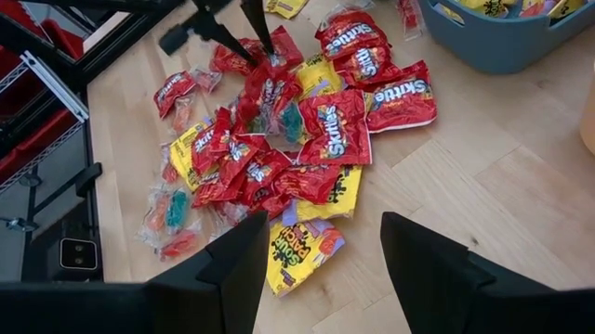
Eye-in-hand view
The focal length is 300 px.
Suppose you stand behind the camera facing the same way. Which shoulder, left or right, is the blue bin at <498, 44> closer to?
Answer: right
Which would be the incorrect pick if the instruction was 'take the one on the right in this view', the red packet at <403, 109> or the yellow packet at <309, 241>?
Answer: the yellow packet
If you kept only the pixel columns with index above width / 2, would the part of the blue bin at <498, 44> still be visible?
Answer: yes
If things can only be pushed rightward in the camera's view, which of the yellow packet at <309, 241> or the red packet at <403, 109> should be pushed to widen the gap between them?
Answer: the red packet
Turn the image a quarter turn anticlockwise: which of the red packet at <403, 109> or the yellow packet at <309, 241> is then nearer the left-hand edge?
Answer: the red packet
